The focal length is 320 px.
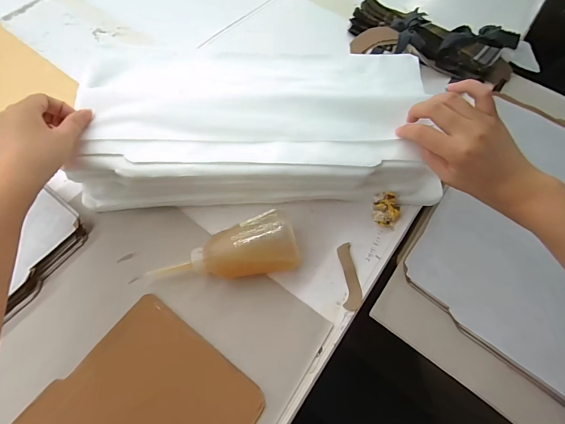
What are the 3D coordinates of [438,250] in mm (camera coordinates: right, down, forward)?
(205, 49, 417)

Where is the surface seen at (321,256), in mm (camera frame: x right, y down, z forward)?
(49, 54, 399)

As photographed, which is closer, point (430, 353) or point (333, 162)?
point (333, 162)

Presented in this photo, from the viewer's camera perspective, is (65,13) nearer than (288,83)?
No

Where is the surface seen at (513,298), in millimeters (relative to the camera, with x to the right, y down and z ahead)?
(293, 108, 405)

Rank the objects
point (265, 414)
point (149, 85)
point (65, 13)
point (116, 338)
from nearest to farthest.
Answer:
point (265, 414), point (116, 338), point (149, 85), point (65, 13)

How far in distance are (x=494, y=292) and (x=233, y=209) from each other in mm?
353

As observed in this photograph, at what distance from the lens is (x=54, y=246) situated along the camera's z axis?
1.255 ft

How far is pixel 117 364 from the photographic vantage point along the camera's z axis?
0.356m

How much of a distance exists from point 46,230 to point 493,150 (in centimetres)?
50.4

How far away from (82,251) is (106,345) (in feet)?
0.380

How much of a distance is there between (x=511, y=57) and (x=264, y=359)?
2.075 ft

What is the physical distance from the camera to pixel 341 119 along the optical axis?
39.1cm

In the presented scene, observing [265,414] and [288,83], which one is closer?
[265,414]

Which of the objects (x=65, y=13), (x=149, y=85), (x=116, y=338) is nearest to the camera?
(x=116, y=338)

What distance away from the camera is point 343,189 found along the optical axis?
0.391 meters

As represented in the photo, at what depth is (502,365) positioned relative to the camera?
14.88 inches

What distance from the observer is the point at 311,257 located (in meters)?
0.399

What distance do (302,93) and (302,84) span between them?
13 millimetres

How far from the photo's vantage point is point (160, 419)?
0.344 m

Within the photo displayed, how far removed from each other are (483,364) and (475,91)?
0.312 m

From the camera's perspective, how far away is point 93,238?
40.4cm

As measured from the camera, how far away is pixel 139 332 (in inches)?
14.48
